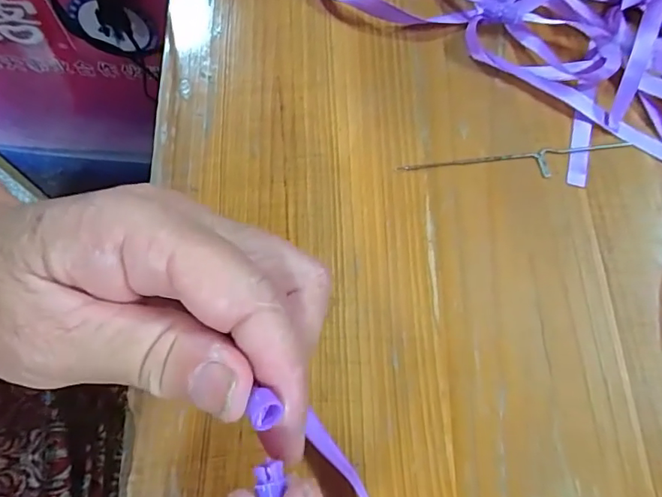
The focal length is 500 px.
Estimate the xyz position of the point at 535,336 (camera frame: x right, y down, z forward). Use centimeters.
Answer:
(9.4, 4.1, 23.0)

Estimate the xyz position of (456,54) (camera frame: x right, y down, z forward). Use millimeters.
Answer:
(72, -111, 285)

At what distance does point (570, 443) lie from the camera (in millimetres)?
214

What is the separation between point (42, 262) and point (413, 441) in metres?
0.16

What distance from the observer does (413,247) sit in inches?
9.64

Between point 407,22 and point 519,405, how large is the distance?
21.5cm

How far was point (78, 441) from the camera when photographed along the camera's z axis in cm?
29.1

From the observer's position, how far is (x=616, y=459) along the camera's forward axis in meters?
0.21

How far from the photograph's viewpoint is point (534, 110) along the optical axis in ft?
0.90

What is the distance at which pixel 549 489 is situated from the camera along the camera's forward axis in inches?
8.17

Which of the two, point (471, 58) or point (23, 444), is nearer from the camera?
point (23, 444)

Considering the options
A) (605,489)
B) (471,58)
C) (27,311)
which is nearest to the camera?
(27,311)

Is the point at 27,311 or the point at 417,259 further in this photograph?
the point at 417,259

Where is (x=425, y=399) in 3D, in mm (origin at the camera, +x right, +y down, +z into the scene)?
(42, 67, 220)

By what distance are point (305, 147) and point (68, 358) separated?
6.51 inches

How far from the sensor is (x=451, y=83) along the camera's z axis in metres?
0.28

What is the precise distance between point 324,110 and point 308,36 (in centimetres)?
5.1

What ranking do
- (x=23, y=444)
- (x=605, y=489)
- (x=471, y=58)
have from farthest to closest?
(x=471, y=58)
(x=23, y=444)
(x=605, y=489)

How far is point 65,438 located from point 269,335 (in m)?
0.22

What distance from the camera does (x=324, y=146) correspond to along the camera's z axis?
0.26 m

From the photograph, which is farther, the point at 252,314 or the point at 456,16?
the point at 456,16

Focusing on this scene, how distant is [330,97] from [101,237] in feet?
0.58

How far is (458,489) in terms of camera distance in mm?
207
